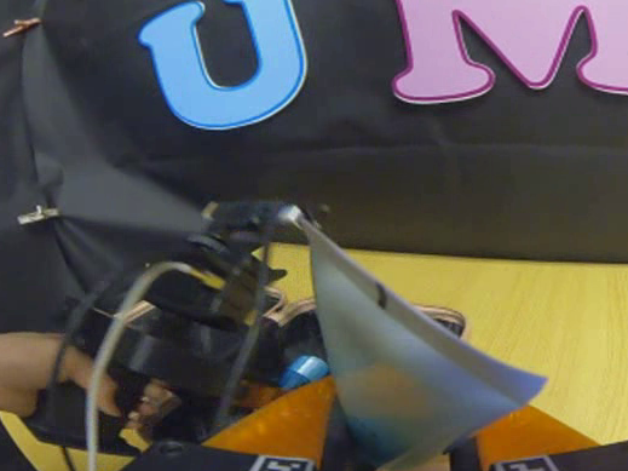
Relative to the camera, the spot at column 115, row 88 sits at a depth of 24 inches.
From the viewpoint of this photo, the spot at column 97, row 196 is 28 inches away.
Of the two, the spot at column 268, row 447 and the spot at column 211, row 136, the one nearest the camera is the spot at column 268, row 447.
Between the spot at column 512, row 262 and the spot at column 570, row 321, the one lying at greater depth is the spot at column 512, row 262.
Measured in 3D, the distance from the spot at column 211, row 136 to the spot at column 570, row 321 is 26 inches.
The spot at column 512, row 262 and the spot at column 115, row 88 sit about 33 inches from each other.
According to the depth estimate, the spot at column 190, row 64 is 22 inches from the camera.
